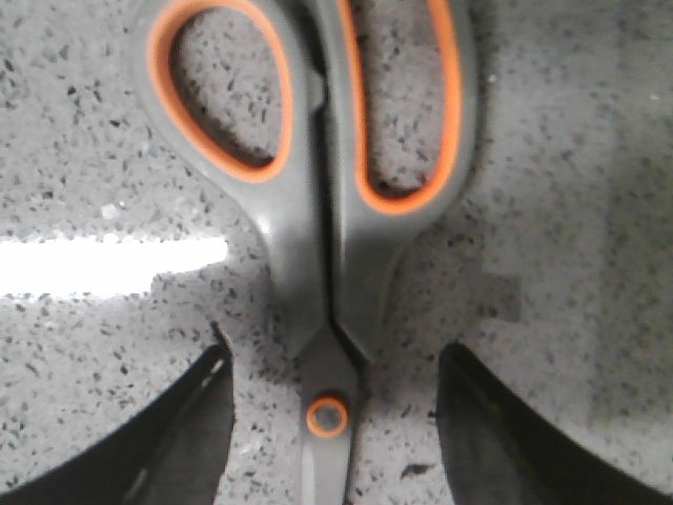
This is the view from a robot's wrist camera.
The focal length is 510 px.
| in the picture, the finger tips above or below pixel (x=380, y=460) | Above |
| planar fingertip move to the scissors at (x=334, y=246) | Left: 0.1 inches, then up: 1.0 inches |
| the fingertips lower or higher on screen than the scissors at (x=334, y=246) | Lower |
